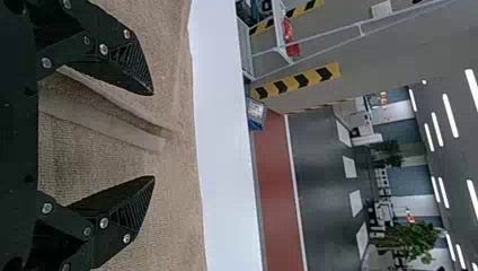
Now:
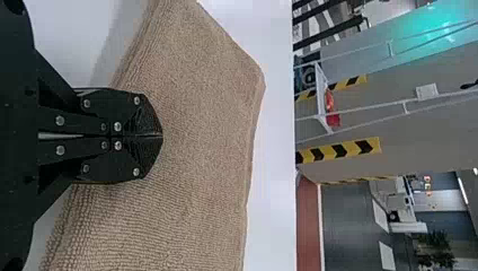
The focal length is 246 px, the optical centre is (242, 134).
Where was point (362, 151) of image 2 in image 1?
[323, 79]
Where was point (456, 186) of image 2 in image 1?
[407, 97]
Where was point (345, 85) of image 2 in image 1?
[303, 10]
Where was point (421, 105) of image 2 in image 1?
[375, 25]
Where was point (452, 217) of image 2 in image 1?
[403, 125]
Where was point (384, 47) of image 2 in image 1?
out of view
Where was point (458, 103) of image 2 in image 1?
[409, 19]
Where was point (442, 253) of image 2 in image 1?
[394, 156]
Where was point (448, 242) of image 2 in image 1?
[398, 146]
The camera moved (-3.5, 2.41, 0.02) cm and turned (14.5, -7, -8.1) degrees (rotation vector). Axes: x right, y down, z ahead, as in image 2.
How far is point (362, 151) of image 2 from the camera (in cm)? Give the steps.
Match in image 1: (323, 79)
Lens distortion: small
Corrected for the turn = (323, 79) rotated by (-14.5, 7, 8.1) degrees = (359, 155)
Disparity in y = 155 - 151 = 4 px, too small to triangulate
Estimated depth ≈ 191.9 cm
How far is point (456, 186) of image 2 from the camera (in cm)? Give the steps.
Match in image 1: (407, 97)
Lens distortion: small
Corrected for the turn = (407, 97) rotated by (-14.5, 7, 8.1) degrees = (455, 187)
Disparity in x = 455 - 456 = -1 px, too small to triangulate
Estimated depth ≈ 1087.9 cm
